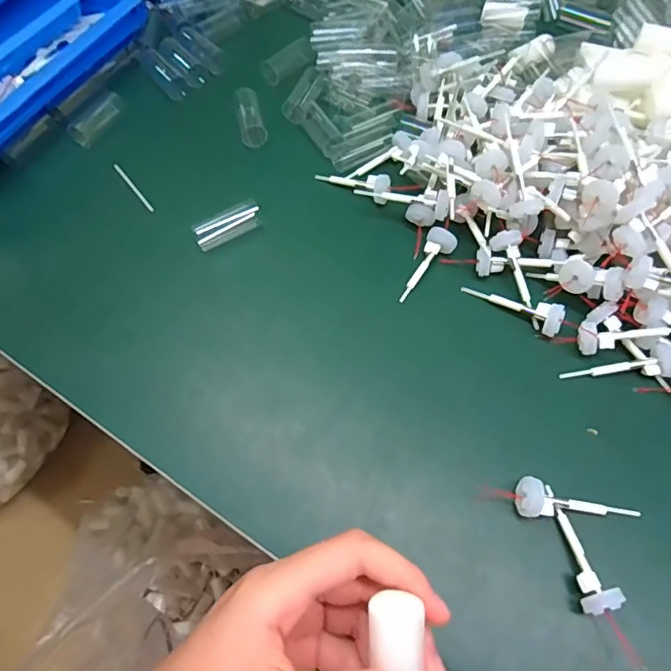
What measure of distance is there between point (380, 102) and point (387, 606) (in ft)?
1.245

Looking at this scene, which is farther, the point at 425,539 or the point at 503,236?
the point at 503,236

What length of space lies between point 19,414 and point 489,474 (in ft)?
3.032

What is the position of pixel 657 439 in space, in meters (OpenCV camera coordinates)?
(0.190, 0.061, 0.310)

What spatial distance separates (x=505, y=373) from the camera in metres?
0.331

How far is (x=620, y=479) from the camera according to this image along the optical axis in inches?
11.86

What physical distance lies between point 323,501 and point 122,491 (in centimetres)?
74.6

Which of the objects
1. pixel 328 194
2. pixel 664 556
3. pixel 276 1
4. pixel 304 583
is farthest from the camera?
pixel 276 1

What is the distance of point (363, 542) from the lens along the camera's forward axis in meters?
0.204

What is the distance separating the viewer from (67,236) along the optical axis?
15.19 inches

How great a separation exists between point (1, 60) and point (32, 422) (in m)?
0.723

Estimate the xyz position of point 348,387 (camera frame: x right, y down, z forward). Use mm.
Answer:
(8, 33, 336)

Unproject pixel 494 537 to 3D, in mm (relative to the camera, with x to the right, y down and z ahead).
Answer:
(87, 110, 288)

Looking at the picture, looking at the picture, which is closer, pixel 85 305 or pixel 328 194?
pixel 85 305

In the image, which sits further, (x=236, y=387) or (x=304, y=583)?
(x=236, y=387)

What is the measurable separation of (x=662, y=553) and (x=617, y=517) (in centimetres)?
2.8

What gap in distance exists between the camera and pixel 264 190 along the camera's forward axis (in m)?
0.417

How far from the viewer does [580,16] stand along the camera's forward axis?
0.499m

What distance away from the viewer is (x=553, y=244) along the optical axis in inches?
14.23

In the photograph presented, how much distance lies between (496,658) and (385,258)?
24.9cm

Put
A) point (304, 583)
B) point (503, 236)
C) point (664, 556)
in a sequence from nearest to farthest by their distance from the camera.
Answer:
point (304, 583) → point (664, 556) → point (503, 236)

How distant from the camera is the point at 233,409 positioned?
33.4 cm

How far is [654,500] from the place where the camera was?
0.295 meters
